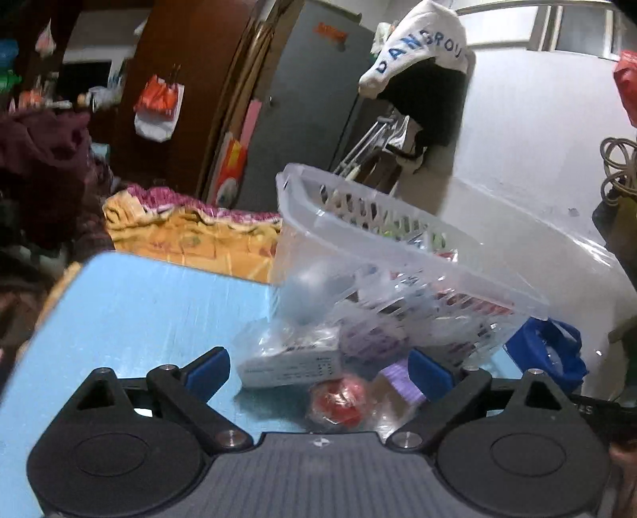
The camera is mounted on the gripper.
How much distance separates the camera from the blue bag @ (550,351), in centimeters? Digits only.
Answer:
58
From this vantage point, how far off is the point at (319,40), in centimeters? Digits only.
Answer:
185
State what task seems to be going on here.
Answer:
Sorting small items by a basket
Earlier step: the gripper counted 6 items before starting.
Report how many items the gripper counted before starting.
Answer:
6 items
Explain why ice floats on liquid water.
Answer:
Ice floats because it is less dense than liquid water.
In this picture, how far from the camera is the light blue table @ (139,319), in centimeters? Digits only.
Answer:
21
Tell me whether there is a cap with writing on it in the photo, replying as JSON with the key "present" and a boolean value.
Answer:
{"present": true}
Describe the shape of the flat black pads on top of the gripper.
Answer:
Round, like discs
